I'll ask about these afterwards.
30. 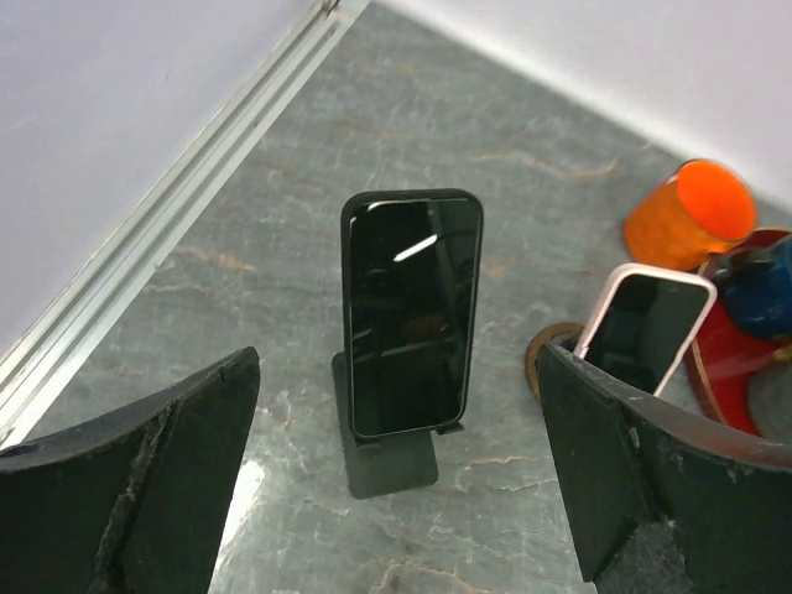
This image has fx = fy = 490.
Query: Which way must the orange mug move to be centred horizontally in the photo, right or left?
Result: Left.
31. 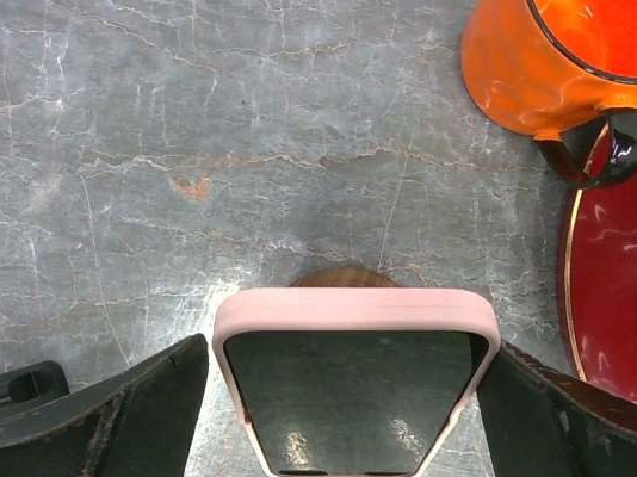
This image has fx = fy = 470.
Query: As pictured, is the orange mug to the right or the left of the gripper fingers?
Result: Right.
